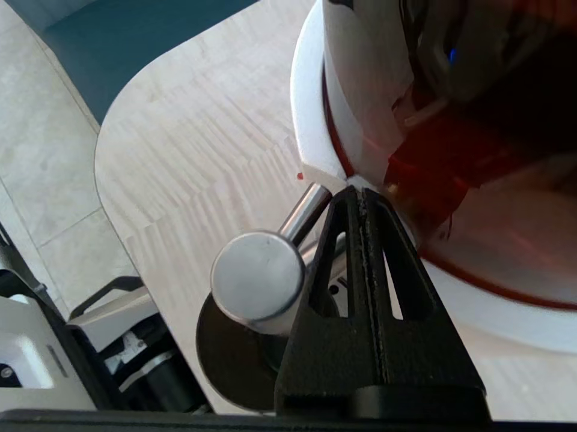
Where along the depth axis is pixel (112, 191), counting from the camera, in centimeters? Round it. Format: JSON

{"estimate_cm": 42}

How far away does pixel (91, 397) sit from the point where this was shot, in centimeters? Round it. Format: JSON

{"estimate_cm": 43}

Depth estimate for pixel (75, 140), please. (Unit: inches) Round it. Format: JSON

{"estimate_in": 58}

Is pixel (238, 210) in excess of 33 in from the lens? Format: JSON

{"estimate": false}

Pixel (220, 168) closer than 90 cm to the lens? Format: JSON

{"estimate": true}

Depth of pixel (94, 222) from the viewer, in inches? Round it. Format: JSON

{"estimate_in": 53}

